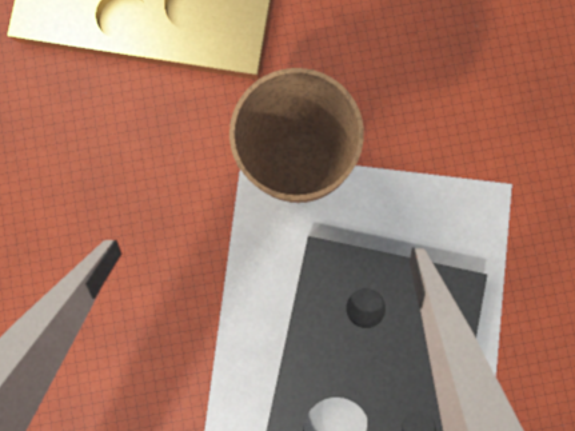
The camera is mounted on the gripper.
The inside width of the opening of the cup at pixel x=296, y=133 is 8 cm.
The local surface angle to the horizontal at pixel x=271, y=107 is 84°.
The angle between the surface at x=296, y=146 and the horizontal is 0°.
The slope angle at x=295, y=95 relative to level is 85°.
